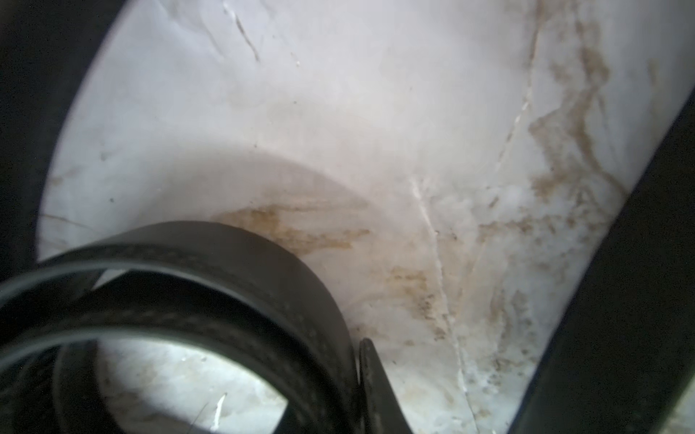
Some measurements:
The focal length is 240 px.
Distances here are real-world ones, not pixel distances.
The vector from the spot at pixel [450, 340] to the spot at pixel [568, 154] has a length of 8 centimetres.
From the spot at pixel [279, 150] to the spot at pixel [477, 260] it is 8 centimetres.
The spot at pixel [279, 150] has a depth from the camera of 8 centimetres.
